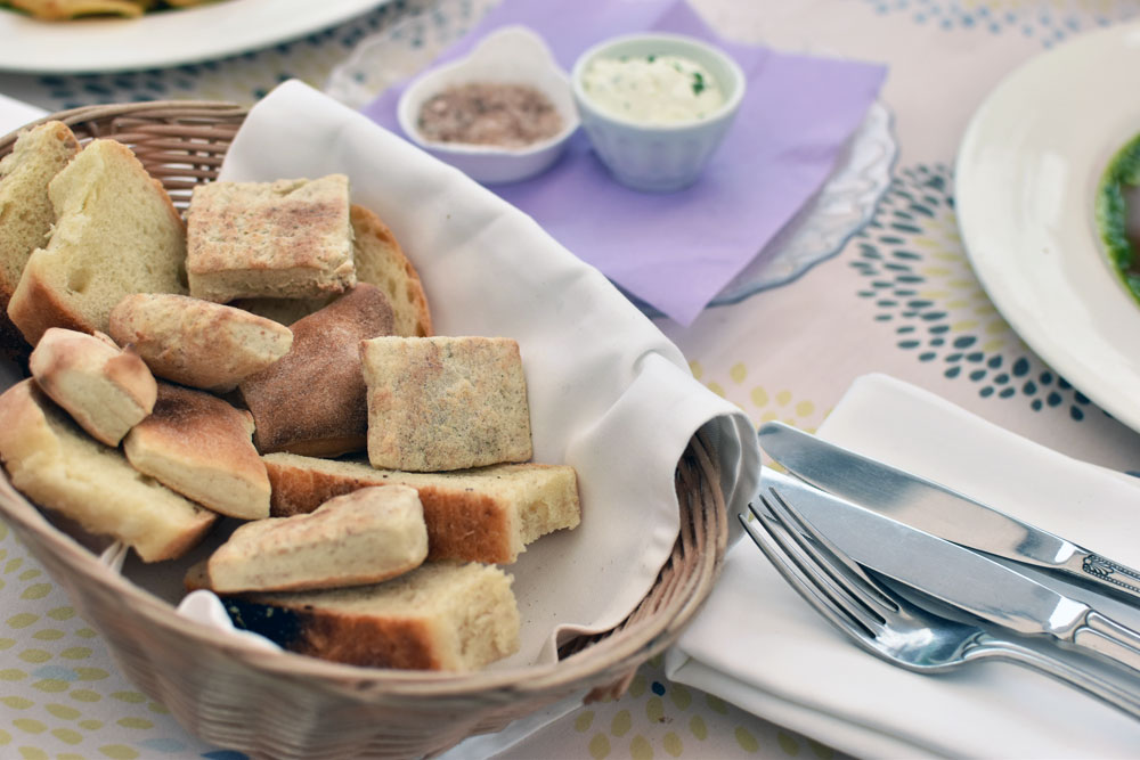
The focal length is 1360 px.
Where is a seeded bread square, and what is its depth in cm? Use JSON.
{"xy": [445, 402], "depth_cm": 42.8}
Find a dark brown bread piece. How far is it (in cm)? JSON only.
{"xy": [320, 381], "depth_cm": 43.4}
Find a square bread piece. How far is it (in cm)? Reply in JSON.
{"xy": [326, 545], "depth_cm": 36.3}
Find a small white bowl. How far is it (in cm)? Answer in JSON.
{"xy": [505, 70], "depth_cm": 63.0}
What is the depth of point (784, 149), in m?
0.615
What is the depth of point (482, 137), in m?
0.596
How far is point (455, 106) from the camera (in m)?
0.612
